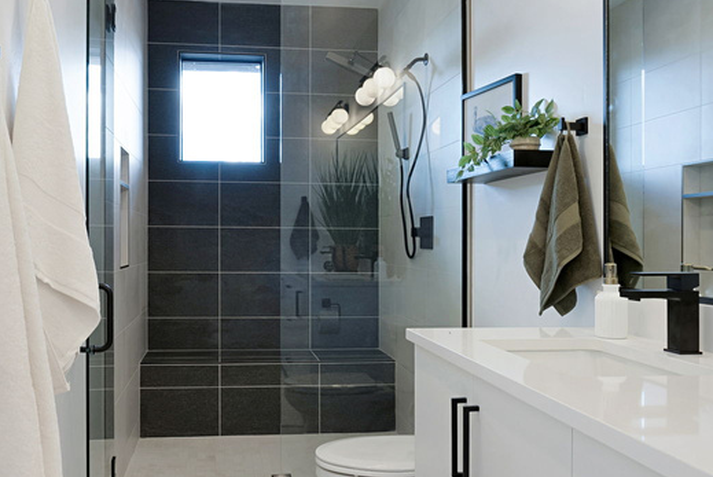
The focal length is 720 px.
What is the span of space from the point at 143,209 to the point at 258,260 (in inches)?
31.1

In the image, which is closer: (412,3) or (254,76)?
(412,3)

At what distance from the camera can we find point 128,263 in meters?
3.55

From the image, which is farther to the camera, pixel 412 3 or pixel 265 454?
pixel 265 454

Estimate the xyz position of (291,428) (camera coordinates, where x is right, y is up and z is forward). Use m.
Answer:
(-0.28, -0.79, 2.98)

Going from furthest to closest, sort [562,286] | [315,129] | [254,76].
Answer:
[254,76]
[315,129]
[562,286]

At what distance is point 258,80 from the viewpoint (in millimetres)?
4597

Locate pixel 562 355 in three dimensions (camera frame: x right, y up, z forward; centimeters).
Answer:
(47, -27, 172)

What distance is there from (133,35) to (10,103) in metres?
2.40

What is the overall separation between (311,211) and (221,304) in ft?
5.83

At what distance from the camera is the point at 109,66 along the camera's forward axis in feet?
8.71

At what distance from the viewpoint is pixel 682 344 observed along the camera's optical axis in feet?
5.04

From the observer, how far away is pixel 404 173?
292 centimetres

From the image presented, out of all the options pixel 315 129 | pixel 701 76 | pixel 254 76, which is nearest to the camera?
pixel 701 76

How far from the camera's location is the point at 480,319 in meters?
2.77

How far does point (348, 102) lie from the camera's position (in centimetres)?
287

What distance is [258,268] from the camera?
4.52 meters

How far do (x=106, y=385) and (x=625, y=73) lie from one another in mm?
1932

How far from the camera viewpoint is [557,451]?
3.70 feet

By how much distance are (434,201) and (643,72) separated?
1.25 m

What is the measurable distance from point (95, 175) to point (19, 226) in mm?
1103

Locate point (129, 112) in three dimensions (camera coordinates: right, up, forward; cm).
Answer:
(-117, 65, 359)

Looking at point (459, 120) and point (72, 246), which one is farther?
point (459, 120)
